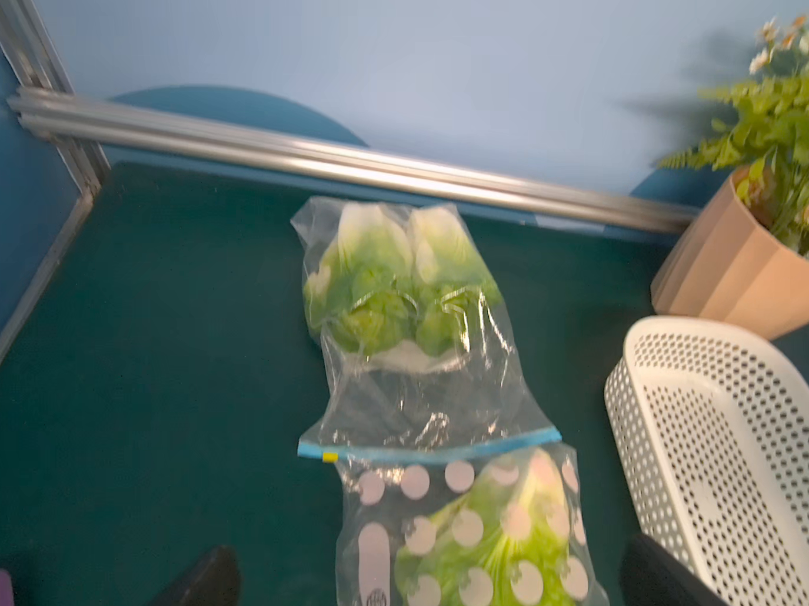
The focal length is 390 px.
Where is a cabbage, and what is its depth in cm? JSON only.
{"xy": [525, 516], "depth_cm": 32.2}
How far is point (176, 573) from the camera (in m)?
0.31
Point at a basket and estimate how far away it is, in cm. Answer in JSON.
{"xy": [757, 504], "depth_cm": 45.5}
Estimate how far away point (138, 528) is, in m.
0.32
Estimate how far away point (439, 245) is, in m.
0.44
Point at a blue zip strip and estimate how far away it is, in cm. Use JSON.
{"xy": [549, 435], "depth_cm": 40.4}
